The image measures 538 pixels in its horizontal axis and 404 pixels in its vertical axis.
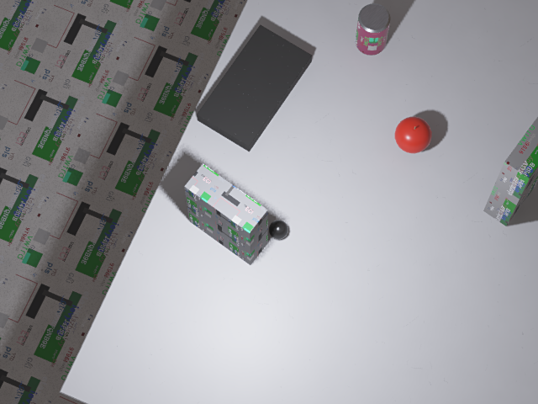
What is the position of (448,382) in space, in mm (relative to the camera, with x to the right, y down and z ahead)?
(355, 356, 3087)

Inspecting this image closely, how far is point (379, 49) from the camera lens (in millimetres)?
3286

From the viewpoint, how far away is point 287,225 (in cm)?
315.9

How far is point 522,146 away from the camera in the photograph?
9.619ft

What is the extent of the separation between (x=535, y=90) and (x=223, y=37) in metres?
1.185

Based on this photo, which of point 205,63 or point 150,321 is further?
point 205,63

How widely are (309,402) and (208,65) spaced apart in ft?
4.541

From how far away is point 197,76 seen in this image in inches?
165.06

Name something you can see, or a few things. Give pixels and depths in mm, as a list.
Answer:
- can [372, 29]: 3196 mm
- box [254, 87]: 3247 mm

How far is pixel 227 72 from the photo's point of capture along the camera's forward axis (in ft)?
10.688

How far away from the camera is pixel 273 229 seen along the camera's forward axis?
314.8 centimetres

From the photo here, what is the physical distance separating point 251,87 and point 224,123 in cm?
9.9

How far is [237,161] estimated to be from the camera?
3.233 metres

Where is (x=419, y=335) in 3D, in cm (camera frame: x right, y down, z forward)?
(30.1, 26.6, 311.7)

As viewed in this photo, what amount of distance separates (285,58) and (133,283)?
1.867ft

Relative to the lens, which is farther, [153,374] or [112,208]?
[112,208]

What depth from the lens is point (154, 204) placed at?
320.3 centimetres

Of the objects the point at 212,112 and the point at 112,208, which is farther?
the point at 112,208
